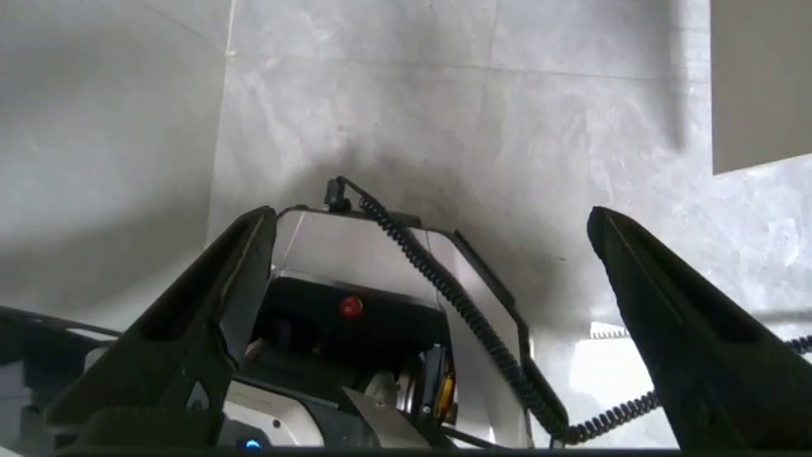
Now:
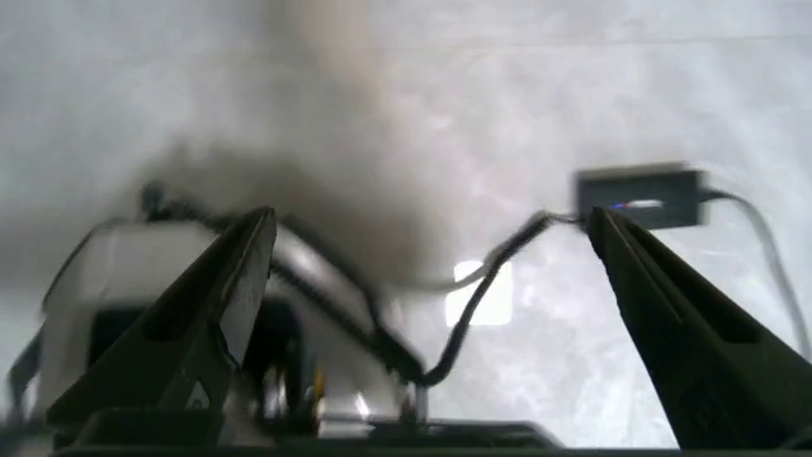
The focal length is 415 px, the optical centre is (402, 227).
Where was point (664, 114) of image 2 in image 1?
out of view
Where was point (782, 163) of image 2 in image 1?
out of view
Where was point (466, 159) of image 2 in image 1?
[785, 216]
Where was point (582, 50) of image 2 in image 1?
out of view
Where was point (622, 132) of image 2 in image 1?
out of view
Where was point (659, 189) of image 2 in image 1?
out of view
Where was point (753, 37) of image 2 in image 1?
out of view
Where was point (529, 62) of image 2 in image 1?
out of view
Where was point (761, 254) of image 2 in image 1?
out of view
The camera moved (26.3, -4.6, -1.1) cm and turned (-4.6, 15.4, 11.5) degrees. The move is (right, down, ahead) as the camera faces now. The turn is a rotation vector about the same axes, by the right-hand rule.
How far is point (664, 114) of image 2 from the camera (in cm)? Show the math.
Match in image 1: out of view, so can't triangulate
Estimated depth ≈ 73.0 cm
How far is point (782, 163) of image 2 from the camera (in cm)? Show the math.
Match in image 1: out of view, so can't triangulate
Estimated depth ≈ 72.0 cm
